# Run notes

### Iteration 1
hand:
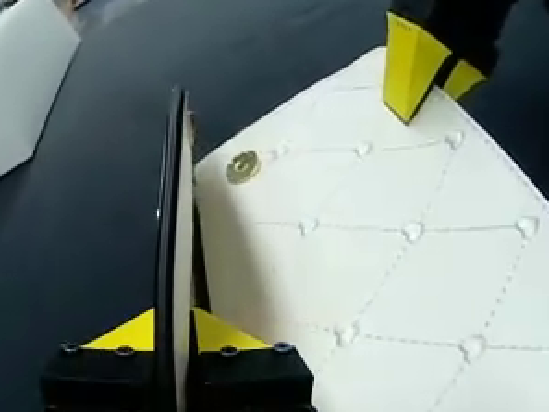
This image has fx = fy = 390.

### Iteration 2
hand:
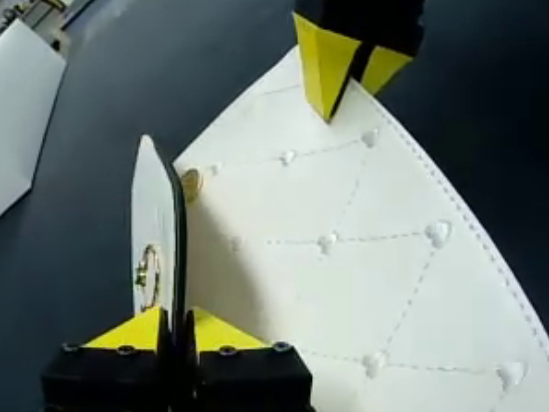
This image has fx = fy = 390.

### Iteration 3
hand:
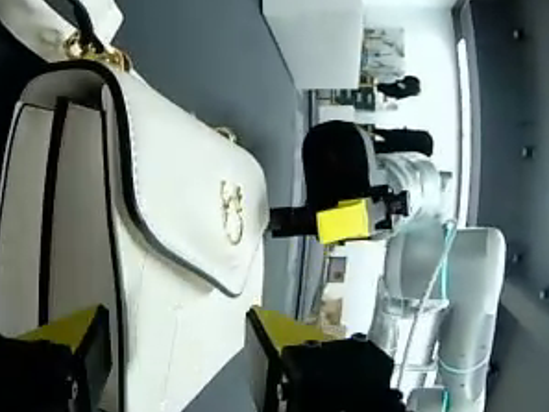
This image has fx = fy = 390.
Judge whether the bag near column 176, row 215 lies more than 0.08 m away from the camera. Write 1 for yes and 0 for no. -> 1
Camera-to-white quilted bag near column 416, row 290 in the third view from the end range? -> 0.125 m.
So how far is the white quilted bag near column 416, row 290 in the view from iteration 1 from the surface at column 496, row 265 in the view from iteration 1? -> 0.029 m or so.
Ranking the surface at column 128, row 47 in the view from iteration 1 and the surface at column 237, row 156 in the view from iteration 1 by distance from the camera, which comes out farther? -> Farther: the surface at column 128, row 47 in the view from iteration 1
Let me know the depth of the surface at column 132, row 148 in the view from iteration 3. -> Maybe 0.112 m.
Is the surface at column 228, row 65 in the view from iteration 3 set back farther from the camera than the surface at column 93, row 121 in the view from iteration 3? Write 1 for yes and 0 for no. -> 1
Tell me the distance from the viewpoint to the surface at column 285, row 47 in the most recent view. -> Close to 0.626 m.
